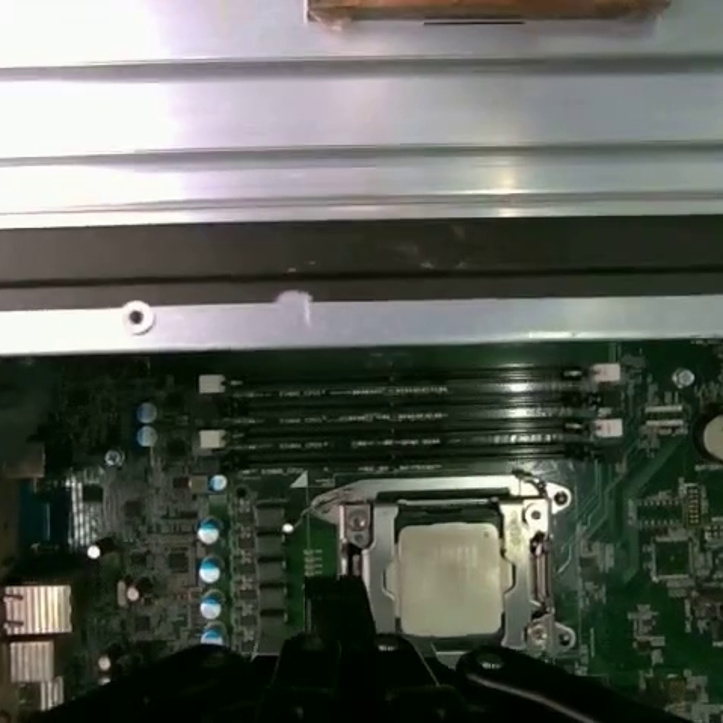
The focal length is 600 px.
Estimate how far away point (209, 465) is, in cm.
21.8
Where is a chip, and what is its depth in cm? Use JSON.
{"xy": [450, 578], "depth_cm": 22.8}
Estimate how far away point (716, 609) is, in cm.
22.6
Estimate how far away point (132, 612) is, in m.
0.23
